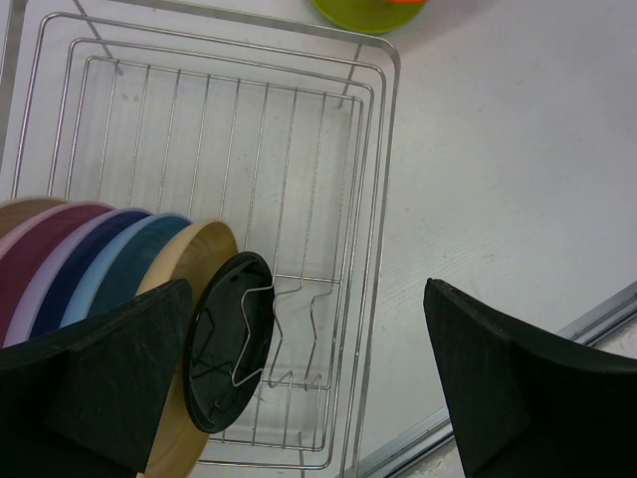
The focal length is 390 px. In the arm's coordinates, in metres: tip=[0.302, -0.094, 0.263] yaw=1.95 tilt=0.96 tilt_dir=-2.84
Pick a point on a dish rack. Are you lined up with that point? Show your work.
Dish rack: pixel (200, 112)
Going straight down, the gripper lands at: (290, 277)
Error right in the picture: about -0.094 m
Error up in the picture: about 0.173 m
Picture right, in the arm's axes = (cos(yaw), sin(yaw)) = (cos(1.95), sin(1.95)) = (-0.370, 0.929)
Picture up, in the arm's axes = (-sin(yaw), cos(yaw)) = (-0.929, -0.370)
Move = error right * picture right + error up * picture up = -0.094 * (-0.370, 0.929) + 0.173 * (-0.929, -0.370) = (-0.126, -0.151) m
New position = tip + move = (0.302, -0.094) + (-0.126, -0.151) = (0.176, -0.245) m
Distance to move = sqrt((-0.126)^2 + (-0.151)^2) = 0.197 m
Lined up (within 0.02 m)? 0.197 >= 0.02, so no
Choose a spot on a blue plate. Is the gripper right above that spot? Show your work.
Blue plate: pixel (109, 283)
Going straight down, the gripper lands at: (290, 277)
Error right in the picture: about -0.105 m
Error up in the picture: about 0.000 m
Picture right, in the arm's axes = (cos(yaw), sin(yaw)) = (cos(1.95), sin(1.95)) = (-0.370, 0.929)
Picture up, in the arm's axes = (-sin(yaw), cos(yaw)) = (-0.929, -0.370)
Move = error right * picture right + error up * picture up = -0.105 * (-0.370, 0.929) + 0.000 * (-0.929, -0.370) = (0.039, -0.098) m
New position = tip + move = (0.302, -0.094) + (0.039, -0.098) = (0.341, -0.192) m
Distance to move = sqrt(0.039^2 + (-0.098)^2) = 0.105 m
Lined up (within 0.02 m)? 0.105 >= 0.02, so no
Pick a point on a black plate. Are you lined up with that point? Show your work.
Black plate: pixel (217, 336)
Going straight down, the gripper lands at: (290, 277)
Error right in the picture: about -0.057 m
Error up in the picture: about -0.042 m
Picture right, in the arm's axes = (cos(yaw), sin(yaw)) = (cos(1.95), sin(1.95)) = (-0.370, 0.929)
Picture up, in the arm's axes = (-sin(yaw), cos(yaw)) = (-0.929, -0.370)
Move = error right * picture right + error up * picture up = -0.057 * (-0.370, 0.929) + (-0.042) * (-0.929, -0.370) = (0.060, -0.037) m
New position = tip + move = (0.302, -0.094) + (0.060, -0.037) = (0.362, -0.131) m
Distance to move = sqrt(0.060^2 + (-0.037)^2) = 0.070 m
Lined up (within 0.02 m)? 0.070 >= 0.02, so no
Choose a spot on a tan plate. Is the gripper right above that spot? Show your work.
Tan plate: pixel (202, 248)
Going straight down, the gripper lands at: (290, 277)
Error right in the picture: about -0.065 m
Error up in the picture: about 0.023 m
Picture right, in the arm's axes = (cos(yaw), sin(yaw)) = (cos(1.95), sin(1.95)) = (-0.370, 0.929)
Picture up, in the arm's axes = (-sin(yaw), cos(yaw)) = (-0.929, -0.370)
Move = error right * picture right + error up * picture up = -0.065 * (-0.370, 0.929) + 0.023 * (-0.929, -0.370) = (0.003, -0.069) m
New position = tip + move = (0.302, -0.094) + (0.003, -0.069) = (0.305, -0.163) m
Distance to move = sqrt(0.003^2 + (-0.069)^2) = 0.069 m
Lined up (within 0.02 m)? 0.069 >= 0.02, so no
